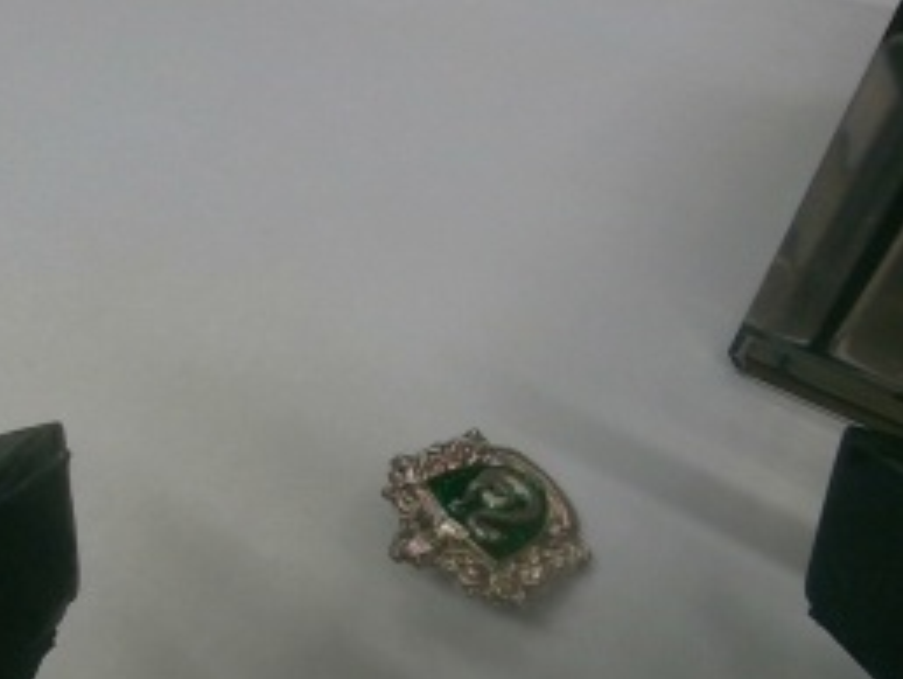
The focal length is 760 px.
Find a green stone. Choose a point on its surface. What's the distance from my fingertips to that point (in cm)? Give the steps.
Where the fingertips would meet: at (423, 457), depth ≈ 11.2 cm
Green stone: at (491, 495), depth ≈ 13.8 cm
Forward = object depth - fingertip depth = 13.8 - 11.2 = 2.6 cm
Right of the fingertips ≈ 1.4 cm
Down from the fingertips ≈ 0.8 cm
Total distance = √(forward² + right² + down²) = √(2.6² + 1.4² + 0.8²) = 3.1 cm
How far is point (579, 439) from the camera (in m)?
0.153
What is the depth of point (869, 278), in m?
0.129
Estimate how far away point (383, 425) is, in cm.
15.7
